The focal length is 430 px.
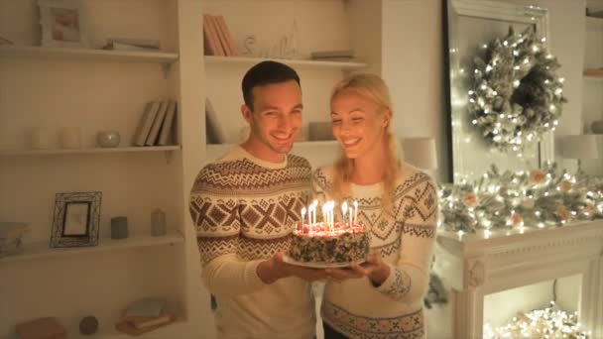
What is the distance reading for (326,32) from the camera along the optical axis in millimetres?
3072

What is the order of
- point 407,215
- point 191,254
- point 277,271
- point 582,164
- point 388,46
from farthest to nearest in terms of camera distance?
point 582,164
point 388,46
point 191,254
point 407,215
point 277,271

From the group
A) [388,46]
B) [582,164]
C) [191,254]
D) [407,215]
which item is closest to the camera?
[407,215]

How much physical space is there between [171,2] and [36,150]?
1052 millimetres

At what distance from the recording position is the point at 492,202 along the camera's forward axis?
9.28 feet

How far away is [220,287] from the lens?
1.22 m

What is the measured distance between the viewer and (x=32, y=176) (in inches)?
90.1

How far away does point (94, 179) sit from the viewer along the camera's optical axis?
2.43 metres

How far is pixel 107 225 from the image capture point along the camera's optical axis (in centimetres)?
247

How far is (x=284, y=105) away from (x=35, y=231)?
1.77 meters

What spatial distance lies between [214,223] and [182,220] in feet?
3.90

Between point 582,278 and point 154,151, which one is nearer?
point 154,151

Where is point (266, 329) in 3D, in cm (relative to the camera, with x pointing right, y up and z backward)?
(-11, -49, -133)

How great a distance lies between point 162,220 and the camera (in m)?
2.44

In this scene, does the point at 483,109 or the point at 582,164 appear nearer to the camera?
the point at 483,109

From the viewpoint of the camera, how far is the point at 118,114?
8.07 feet

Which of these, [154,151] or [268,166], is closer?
[268,166]

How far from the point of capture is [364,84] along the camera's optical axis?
140 centimetres

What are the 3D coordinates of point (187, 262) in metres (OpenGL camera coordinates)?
(-0.61, -0.50, -2.34)

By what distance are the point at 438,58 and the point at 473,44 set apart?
0.89 ft

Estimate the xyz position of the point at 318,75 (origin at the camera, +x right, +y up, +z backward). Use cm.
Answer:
(12, 66, -304)

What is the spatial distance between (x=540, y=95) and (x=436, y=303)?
1.69m

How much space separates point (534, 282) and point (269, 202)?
2.41 meters
